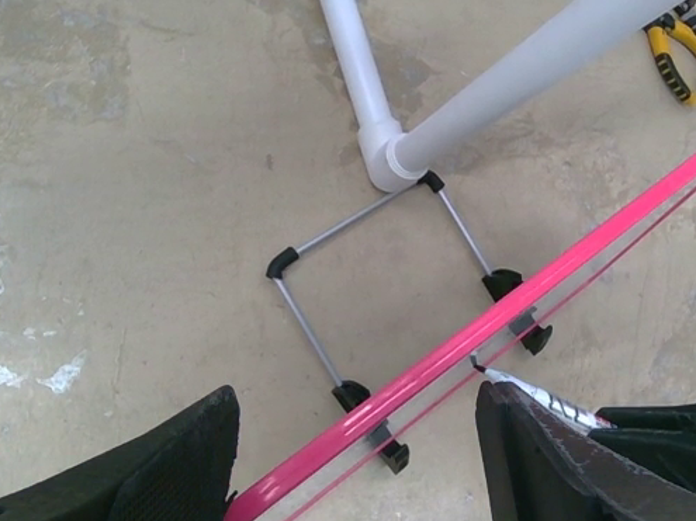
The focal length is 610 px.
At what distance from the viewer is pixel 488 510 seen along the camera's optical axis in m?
0.449

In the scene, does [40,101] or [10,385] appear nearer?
[10,385]

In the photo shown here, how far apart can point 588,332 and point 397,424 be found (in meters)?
0.194

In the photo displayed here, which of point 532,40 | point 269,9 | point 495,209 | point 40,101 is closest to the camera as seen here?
point 532,40

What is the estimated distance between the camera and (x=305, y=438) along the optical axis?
41.6cm

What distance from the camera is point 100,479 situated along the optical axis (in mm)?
90

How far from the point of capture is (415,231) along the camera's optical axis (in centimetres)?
46.7

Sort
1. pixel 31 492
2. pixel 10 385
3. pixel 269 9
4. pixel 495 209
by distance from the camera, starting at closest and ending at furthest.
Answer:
1. pixel 31 492
2. pixel 10 385
3. pixel 269 9
4. pixel 495 209

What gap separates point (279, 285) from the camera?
426 mm

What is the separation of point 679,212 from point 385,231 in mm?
310

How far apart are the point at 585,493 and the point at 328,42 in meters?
0.439

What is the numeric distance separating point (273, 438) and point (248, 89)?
24.5 centimetres

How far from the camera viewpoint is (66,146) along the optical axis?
400 mm

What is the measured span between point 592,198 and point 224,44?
13.08 inches

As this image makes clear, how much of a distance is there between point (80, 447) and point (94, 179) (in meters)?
0.167

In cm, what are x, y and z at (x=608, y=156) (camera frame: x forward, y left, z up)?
(54.1, -24.0, 9.6)

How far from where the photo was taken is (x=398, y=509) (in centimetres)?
42.8

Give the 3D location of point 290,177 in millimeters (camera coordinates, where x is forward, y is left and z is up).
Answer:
(442, 40, 59)

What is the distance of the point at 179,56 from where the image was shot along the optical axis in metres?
0.431

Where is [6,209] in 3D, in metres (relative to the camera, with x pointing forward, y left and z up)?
(0.383, 0.204, 0.030)

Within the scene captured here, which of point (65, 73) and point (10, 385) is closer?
point (10, 385)

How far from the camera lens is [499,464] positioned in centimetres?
13.7
